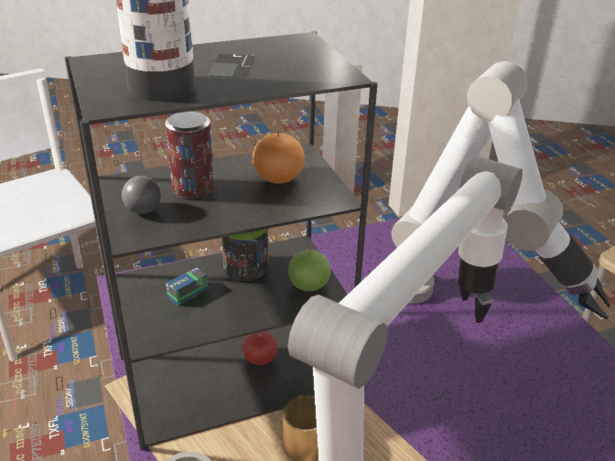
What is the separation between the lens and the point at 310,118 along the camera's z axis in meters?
1.195

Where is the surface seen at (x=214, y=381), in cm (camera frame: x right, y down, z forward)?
(-17.6, 28.7, 129.1)

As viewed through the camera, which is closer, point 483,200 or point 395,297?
point 395,297

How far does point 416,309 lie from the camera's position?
4.866 feet

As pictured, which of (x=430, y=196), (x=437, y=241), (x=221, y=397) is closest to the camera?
(x=437, y=241)

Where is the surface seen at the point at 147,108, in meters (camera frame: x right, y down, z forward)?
(-0.201, -0.154, 0.856)

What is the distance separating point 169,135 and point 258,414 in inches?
21.09

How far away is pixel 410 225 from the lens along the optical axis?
1.396 m

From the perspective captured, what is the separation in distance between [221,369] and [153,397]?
140 millimetres

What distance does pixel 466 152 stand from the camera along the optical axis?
126.3 centimetres

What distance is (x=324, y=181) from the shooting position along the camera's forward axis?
1.116 metres

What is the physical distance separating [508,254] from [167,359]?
851mm

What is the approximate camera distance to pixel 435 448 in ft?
3.879

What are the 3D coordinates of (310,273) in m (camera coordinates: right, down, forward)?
(0.006, 0.072, 1.158)

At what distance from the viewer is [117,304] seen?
98.0 centimetres

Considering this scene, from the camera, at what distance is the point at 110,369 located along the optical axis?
2.352 m

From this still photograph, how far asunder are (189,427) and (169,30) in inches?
27.52

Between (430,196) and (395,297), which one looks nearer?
(395,297)

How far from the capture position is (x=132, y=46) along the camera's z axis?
33.07 inches

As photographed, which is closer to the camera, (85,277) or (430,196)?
(430,196)

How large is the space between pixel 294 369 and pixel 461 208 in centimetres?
58.1

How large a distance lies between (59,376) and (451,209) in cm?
185.7

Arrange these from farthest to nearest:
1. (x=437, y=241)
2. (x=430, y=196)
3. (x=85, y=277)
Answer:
(x=85, y=277)
(x=430, y=196)
(x=437, y=241)
